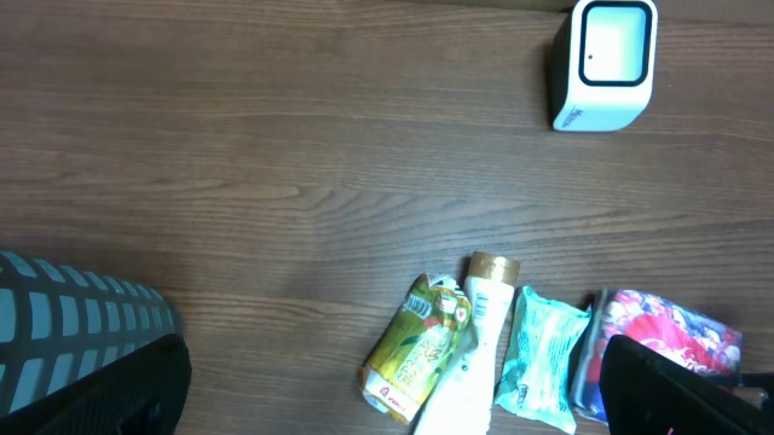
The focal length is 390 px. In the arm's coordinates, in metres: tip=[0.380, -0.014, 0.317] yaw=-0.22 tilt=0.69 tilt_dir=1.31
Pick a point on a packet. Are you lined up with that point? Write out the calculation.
Packet: pixel (406, 363)
Where the gripper would land if lowered vertically: (376, 323)
Error right in the image ≈ 0.029 m
Error up in the image ≈ -0.033 m
Image right, in the arm's axes = (cos(yaw), sin(yaw)) = (cos(-0.22), sin(-0.22)) = (0.976, -0.218)
Image up, in the arm's axes = (-sin(yaw), cos(yaw)) = (0.218, 0.976)
Move = error right · image right + error up · image up = 0.029 · (0.976, -0.218) + (-0.033) · (0.218, 0.976) = (0.021, -0.039) m
Goal = tip + move = (0.380, -0.014) + (0.021, -0.039) = (0.401, -0.053) m
Length of the move = √(0.021² + (-0.039)²) = 0.044 m
Lined up (within 0.02 m)? 0.044 ≥ 0.02, so no
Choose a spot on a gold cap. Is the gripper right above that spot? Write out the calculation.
Gold cap: pixel (496, 267)
Where the gripper would land if lowered vertically: (376, 323)
Error right in the image ≈ 0.114 m
Error up in the image ≈ 0.054 m
Image right, in the arm's axes = (cos(yaw), sin(yaw)) = (cos(-0.22), sin(-0.22)) = (0.976, -0.218)
Image up, in the arm's axes = (-sin(yaw), cos(yaw)) = (0.218, 0.976)
Move = error right · image right + error up · image up = 0.114 · (0.976, -0.218) + 0.054 · (0.218, 0.976) = (0.123, 0.028) m
Goal = tip + move = (0.380, -0.014) + (0.123, 0.028) = (0.503, 0.014) m
Length of the move = √(0.123² + 0.028²) = 0.126 m
Lined up (within 0.02 m)? 0.126 ≥ 0.02, so no
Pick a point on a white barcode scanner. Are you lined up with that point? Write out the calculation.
White barcode scanner: pixel (602, 52)
Where the gripper would land if lowered vertically: (376, 323)
Error right in the image ≈ 0.229 m
Error up in the image ≈ 0.274 m
Image right, in the arm's axes = (cos(yaw), sin(yaw)) = (cos(-0.22), sin(-0.22)) = (0.976, -0.218)
Image up, in the arm's axes = (-sin(yaw), cos(yaw)) = (0.218, 0.976)
Move = error right · image right + error up · image up = 0.229 · (0.976, -0.218) + 0.274 · (0.218, 0.976) = (0.283, 0.218) m
Goal = tip + move = (0.380, -0.014) + (0.283, 0.218) = (0.663, 0.204) m
Length of the move = √(0.283² + 0.218²) = 0.357 m
Lined up (within 0.02 m)? 0.357 ≥ 0.02, so no
